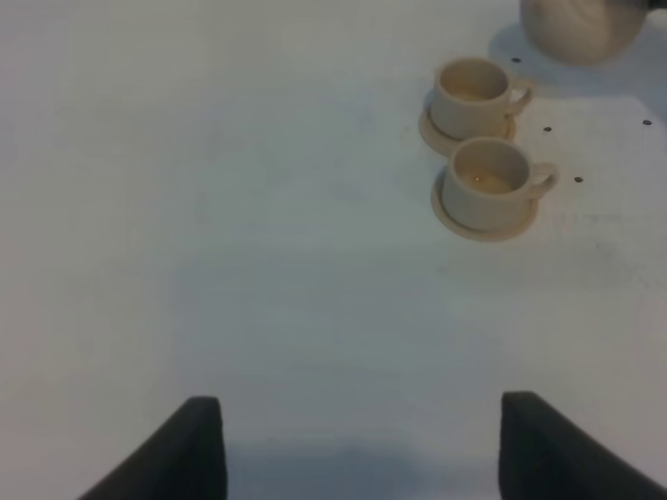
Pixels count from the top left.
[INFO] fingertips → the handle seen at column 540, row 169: 32 centimeters.
